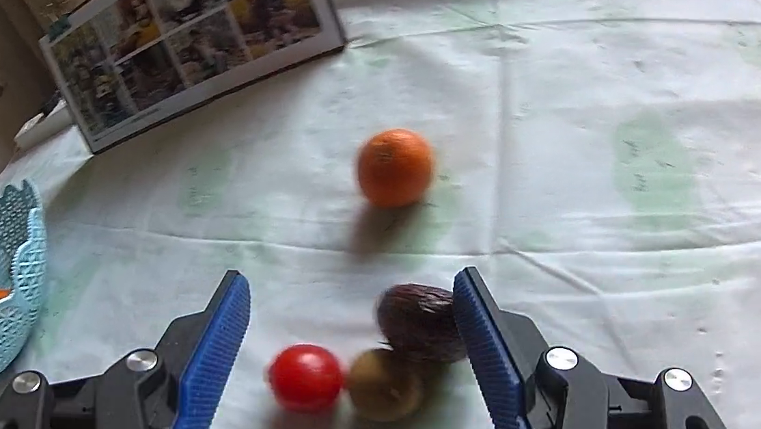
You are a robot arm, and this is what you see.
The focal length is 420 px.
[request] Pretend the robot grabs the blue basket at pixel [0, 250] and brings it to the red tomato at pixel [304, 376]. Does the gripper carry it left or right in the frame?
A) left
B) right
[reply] B)
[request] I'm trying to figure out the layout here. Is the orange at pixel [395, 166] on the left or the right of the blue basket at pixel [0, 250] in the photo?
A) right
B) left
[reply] A)
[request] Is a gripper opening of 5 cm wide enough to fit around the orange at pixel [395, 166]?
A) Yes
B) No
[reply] A)
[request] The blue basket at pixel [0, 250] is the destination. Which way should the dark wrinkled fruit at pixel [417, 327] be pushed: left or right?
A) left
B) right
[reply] A)
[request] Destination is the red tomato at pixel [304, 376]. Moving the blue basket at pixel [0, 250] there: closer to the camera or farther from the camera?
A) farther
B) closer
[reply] B)
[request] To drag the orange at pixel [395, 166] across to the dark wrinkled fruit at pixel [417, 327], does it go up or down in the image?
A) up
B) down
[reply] B)
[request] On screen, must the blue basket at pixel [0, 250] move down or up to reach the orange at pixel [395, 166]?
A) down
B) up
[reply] B)
